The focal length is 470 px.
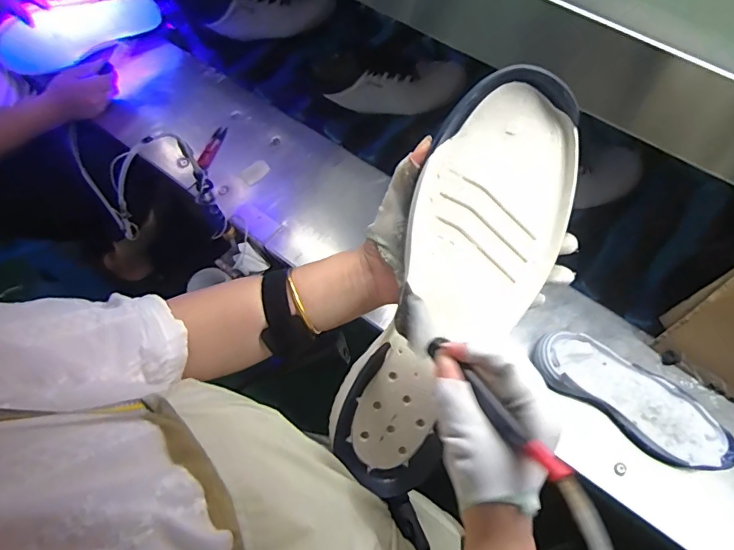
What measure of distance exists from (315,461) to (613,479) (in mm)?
501

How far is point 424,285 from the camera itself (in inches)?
14.39

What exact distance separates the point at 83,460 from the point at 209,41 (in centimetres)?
109.1

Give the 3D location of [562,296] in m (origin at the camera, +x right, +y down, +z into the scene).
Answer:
(0.313, 0.034, 0.723)

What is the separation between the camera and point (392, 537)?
0.335 metres

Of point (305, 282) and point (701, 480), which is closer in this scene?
point (305, 282)

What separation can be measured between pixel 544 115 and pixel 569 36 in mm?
491

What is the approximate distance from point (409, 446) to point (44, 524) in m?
0.260

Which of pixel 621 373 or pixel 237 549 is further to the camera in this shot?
pixel 621 373

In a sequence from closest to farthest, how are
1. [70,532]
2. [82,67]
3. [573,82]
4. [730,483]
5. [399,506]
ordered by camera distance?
1. [70,532]
2. [399,506]
3. [730,483]
4. [573,82]
5. [82,67]

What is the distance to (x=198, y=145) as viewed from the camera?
0.950 meters

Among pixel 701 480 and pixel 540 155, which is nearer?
pixel 540 155

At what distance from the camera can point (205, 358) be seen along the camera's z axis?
0.396 meters

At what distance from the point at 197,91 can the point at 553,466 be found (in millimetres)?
1021

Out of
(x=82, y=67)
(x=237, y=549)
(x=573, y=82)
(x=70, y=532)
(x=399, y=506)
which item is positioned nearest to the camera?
(x=70, y=532)

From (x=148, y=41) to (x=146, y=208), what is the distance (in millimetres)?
361

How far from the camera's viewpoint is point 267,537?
9.37 inches

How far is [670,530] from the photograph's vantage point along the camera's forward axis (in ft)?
1.893

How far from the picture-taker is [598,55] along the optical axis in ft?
2.366

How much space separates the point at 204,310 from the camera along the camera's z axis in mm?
399

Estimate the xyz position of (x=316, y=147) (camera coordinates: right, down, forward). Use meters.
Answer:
(-0.092, -0.242, 0.909)

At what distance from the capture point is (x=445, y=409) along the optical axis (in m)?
0.286

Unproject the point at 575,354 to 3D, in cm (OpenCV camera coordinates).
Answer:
(29.8, 11.3, 64.4)
